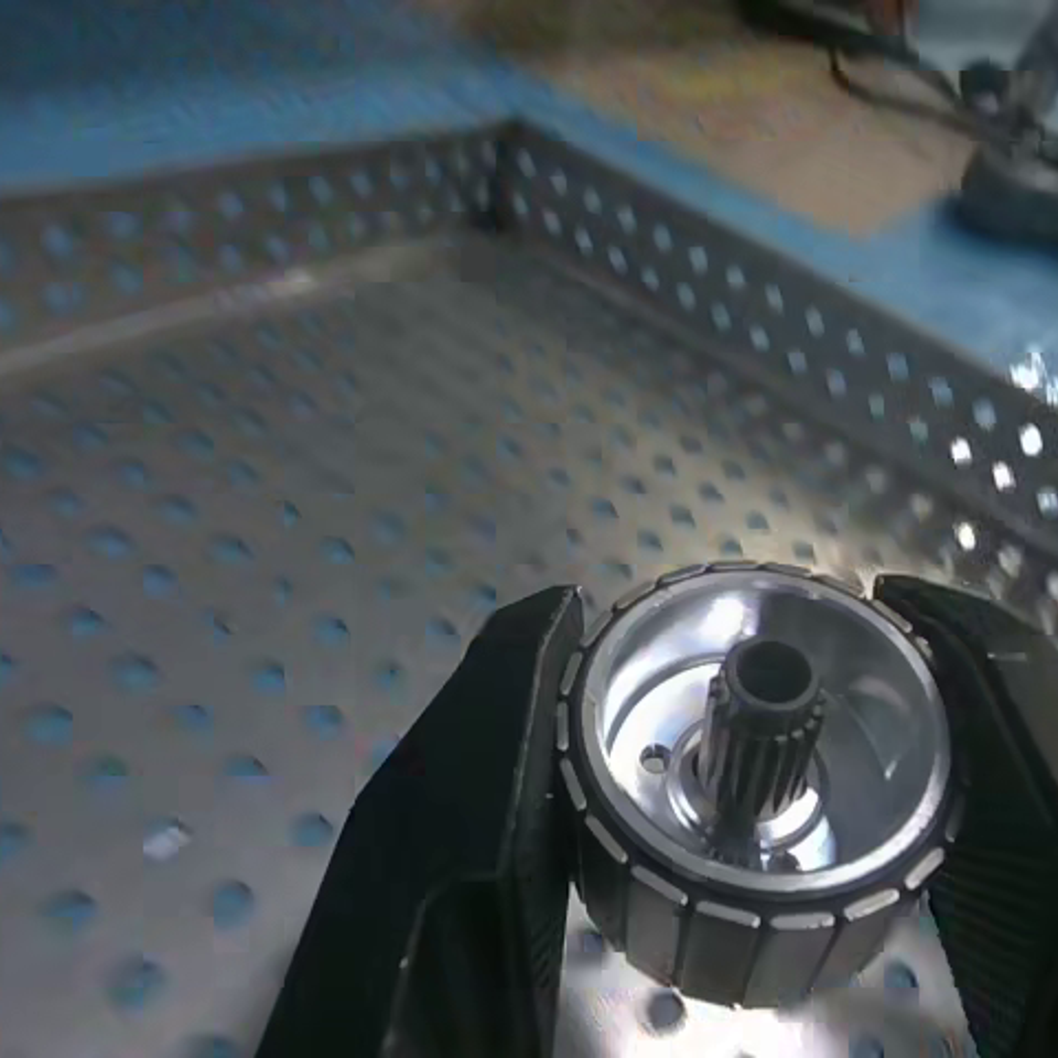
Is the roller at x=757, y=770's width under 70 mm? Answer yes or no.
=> yes
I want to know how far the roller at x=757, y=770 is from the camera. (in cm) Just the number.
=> 7.8
